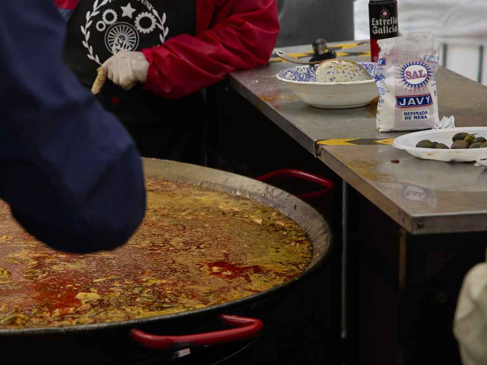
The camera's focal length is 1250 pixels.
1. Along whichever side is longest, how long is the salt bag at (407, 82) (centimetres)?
17.5 centimetres
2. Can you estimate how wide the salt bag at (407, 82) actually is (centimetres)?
10.7 centimetres
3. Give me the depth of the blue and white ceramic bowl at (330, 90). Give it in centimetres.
248.2 centimetres
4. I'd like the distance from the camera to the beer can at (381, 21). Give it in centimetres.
265.4 centimetres
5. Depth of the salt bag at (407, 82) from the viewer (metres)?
2.250 metres
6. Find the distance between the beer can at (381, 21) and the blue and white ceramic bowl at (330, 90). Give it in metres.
0.269 metres
